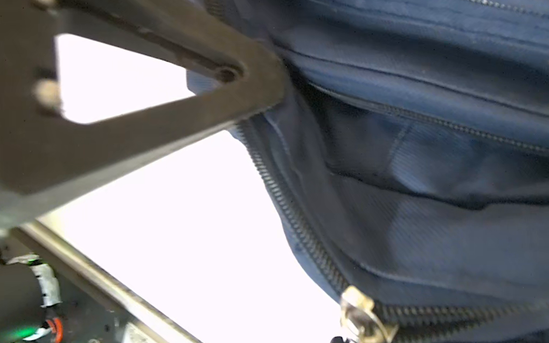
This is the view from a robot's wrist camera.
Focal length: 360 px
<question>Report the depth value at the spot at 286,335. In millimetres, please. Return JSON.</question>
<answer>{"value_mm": 272}</answer>
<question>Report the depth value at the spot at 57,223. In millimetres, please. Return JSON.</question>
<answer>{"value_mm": 396}</answer>
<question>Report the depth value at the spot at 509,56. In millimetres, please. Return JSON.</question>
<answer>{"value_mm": 89}</answer>
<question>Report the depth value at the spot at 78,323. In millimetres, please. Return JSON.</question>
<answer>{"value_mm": 365}</answer>
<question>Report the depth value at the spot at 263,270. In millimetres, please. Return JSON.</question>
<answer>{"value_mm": 278}</answer>
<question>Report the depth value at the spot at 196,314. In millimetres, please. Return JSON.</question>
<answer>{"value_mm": 316}</answer>
